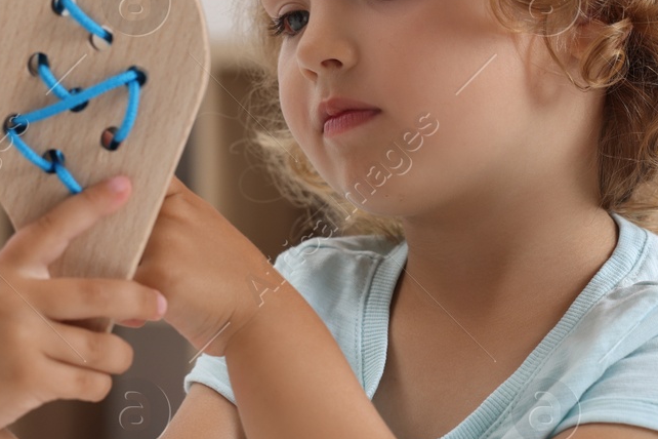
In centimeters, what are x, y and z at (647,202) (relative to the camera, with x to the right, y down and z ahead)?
(18, -1, 87)

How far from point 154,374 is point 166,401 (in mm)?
82

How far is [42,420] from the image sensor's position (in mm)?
2498

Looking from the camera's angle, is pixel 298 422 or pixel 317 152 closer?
pixel 298 422

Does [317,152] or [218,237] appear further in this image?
[317,152]

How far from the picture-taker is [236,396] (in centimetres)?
58

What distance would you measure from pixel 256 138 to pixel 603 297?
1.30 feet

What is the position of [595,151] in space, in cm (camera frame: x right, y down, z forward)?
(14, -4, 80)

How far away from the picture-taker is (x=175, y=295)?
56 centimetres

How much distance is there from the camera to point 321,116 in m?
0.69

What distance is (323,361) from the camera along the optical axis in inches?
23.0

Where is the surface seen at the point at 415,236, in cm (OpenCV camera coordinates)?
(4, 1, 79)

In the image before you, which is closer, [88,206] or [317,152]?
[88,206]

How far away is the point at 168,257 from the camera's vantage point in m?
0.56

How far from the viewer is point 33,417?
8.17 feet

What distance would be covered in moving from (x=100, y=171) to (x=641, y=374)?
0.26 meters

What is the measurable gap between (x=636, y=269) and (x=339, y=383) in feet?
0.77

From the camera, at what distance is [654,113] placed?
80 cm

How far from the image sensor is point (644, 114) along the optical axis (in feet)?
2.63

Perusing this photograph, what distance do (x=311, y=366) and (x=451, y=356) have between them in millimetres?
204

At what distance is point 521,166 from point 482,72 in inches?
2.7
